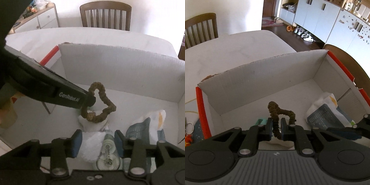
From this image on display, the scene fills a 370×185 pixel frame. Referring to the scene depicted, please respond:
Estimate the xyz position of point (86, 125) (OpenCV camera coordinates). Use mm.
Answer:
(-11, 57, 225)

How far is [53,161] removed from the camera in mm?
64

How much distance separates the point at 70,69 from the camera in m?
0.299

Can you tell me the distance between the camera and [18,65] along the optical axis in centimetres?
8.7

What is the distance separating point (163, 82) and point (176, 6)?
42.67 inches

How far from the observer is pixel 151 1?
2.826 feet

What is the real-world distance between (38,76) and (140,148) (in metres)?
0.089

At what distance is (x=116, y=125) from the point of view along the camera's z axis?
0.794 feet

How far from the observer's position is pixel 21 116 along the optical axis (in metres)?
0.192

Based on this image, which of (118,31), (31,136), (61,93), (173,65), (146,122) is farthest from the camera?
(118,31)

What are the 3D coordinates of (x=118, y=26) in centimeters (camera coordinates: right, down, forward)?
(22.6, -60.8, 109.0)

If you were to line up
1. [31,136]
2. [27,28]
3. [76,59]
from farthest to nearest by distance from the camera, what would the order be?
[27,28] → [76,59] → [31,136]

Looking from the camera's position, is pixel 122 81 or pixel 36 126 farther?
pixel 122 81

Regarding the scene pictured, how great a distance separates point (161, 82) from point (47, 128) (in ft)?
0.810

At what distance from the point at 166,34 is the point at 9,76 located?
52.32 inches

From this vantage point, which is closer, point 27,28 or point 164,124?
point 164,124

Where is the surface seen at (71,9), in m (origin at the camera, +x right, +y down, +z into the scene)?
(-0.222, -0.846, 1.152)

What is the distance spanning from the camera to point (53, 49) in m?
0.253

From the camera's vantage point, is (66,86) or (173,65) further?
(173,65)

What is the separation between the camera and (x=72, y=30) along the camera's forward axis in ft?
1.897

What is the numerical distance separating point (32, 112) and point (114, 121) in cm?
15.3

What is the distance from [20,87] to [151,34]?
1.303 meters

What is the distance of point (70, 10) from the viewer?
1157 millimetres
